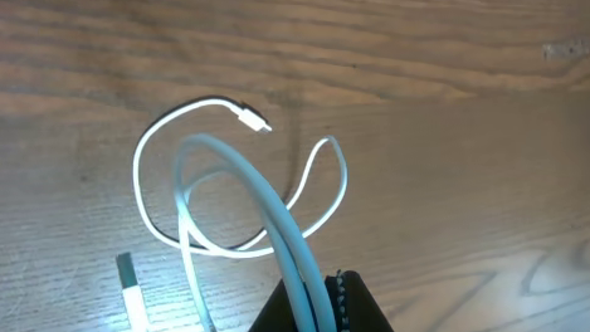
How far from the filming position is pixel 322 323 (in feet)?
0.249

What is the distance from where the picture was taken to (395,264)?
1.164 ft

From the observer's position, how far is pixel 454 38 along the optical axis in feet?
1.161

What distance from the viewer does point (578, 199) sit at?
454 millimetres

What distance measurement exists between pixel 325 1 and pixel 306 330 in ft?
0.897

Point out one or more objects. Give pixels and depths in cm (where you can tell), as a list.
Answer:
- white cable [184,228]
- thin pale strip [133,293]: 26.5 cm

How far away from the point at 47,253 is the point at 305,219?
166 millimetres

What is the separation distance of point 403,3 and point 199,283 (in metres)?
0.268

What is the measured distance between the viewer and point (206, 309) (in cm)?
28.8

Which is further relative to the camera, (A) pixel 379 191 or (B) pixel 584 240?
(B) pixel 584 240

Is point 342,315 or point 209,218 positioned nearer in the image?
point 342,315

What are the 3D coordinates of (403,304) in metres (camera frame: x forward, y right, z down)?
(0.363, 0.097, 0.124)

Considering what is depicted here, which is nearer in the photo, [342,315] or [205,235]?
[342,315]

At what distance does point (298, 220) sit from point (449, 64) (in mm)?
194

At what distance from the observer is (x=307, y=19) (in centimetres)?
29.6

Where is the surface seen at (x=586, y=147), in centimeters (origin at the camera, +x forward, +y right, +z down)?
(45.1, 34.1, -2.1)

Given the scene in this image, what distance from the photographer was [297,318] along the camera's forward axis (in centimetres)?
7.6

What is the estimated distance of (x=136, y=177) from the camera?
0.861ft
